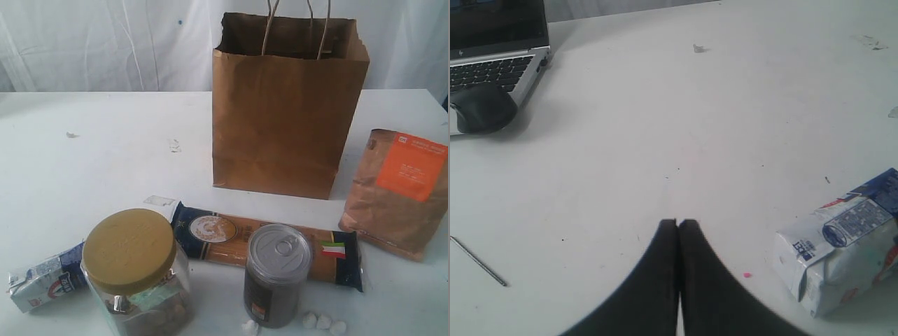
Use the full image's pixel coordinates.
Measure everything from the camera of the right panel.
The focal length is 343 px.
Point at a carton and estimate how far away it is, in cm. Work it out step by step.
Position in the image: (846, 247)
Edge pixels: (827, 204), (871, 284)
Span in pixels = √((871 - 827)² + (284 - 204)²) = 91 px
True span ≈ 5.3 cm
Depth = focal length × true span / span in pixels = 343 × 5.3 / 91 = 20.0 cm
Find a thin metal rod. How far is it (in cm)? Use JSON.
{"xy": [478, 261], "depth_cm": 28.4}
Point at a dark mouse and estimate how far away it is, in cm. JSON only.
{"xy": [481, 109], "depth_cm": 39.5}
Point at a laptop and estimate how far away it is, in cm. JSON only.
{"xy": [493, 49], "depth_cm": 56.0}
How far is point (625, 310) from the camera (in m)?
0.07
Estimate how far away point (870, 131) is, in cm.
33.4
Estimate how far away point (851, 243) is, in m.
0.19
